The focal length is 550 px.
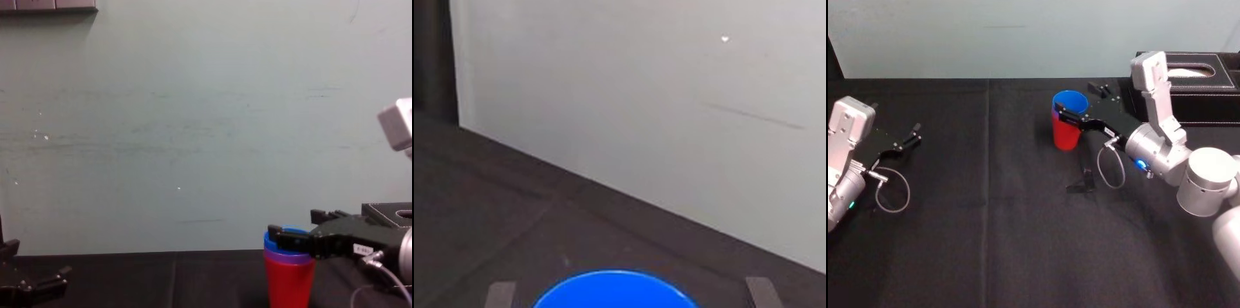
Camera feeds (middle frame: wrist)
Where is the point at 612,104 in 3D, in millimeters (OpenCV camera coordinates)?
(-12, -72, 788)

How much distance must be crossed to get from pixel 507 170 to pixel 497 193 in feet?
0.119

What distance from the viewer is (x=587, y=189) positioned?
0.449m

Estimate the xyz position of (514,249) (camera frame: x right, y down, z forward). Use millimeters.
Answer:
(-74, 66, 383)

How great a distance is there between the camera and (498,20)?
84.0 centimetres

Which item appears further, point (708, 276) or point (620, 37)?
point (620, 37)

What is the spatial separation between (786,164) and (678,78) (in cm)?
17.0

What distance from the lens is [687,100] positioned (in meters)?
0.718

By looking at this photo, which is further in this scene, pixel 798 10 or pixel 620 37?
pixel 620 37

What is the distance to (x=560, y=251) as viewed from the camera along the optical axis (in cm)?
38.4

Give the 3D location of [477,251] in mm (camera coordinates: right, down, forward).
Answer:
(-98, 67, 379)

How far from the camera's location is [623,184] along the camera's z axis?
33.10 inches

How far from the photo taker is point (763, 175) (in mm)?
704

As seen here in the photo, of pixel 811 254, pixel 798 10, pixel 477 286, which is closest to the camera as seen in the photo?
pixel 477 286

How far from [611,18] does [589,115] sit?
15.5 cm

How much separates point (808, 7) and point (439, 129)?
0.403 metres

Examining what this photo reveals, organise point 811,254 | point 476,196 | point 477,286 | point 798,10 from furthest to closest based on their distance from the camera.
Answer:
1. point 811,254
2. point 798,10
3. point 476,196
4. point 477,286

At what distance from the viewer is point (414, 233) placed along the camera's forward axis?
392 mm

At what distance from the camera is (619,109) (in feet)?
2.575

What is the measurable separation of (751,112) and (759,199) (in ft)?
0.392

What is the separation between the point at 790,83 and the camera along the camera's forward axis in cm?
63.7

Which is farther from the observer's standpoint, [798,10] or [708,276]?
[798,10]

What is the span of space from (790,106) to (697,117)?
12.1 centimetres
